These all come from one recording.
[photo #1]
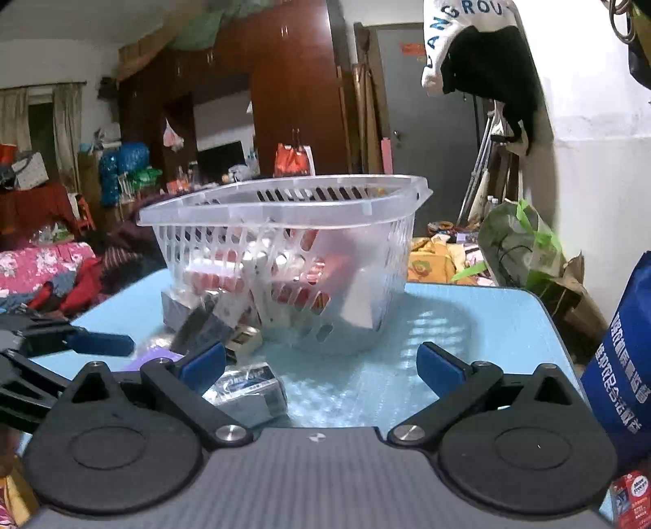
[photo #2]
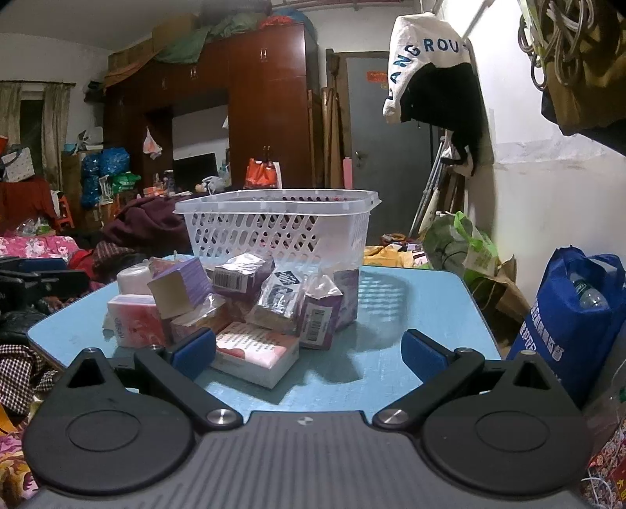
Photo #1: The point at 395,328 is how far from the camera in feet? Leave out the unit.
0.9

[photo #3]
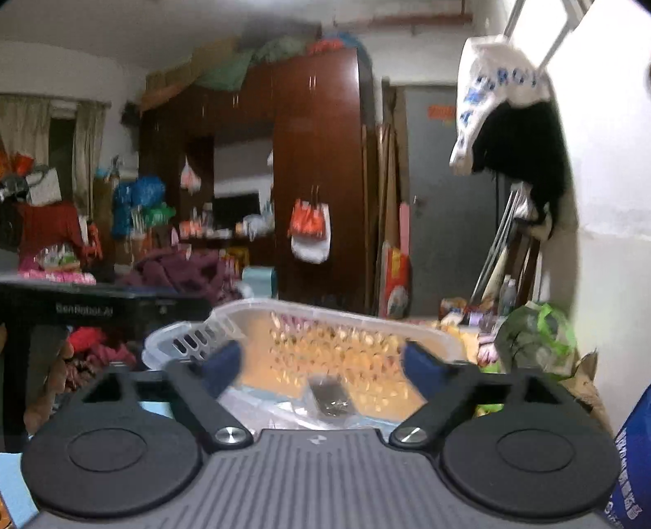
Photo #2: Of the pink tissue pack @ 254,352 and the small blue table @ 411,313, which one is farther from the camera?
small blue table

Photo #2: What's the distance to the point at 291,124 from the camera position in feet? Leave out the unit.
7.5

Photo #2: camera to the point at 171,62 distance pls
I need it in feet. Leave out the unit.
7.4

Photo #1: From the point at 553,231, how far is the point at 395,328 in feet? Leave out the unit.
3.3

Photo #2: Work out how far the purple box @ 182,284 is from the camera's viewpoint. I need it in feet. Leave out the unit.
0.8

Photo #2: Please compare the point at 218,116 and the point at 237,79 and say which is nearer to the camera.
point at 237,79

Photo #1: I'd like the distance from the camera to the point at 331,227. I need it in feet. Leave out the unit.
0.6

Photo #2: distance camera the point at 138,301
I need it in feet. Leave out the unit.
0.8

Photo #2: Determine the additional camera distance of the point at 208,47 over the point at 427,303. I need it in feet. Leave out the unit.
6.0

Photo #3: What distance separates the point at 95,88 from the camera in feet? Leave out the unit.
8.1

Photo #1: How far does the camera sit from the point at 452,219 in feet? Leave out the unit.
7.9

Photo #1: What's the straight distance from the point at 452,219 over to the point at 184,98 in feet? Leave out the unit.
9.4

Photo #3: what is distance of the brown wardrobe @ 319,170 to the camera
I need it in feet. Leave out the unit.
7.7

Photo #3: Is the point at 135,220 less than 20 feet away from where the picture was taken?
Yes

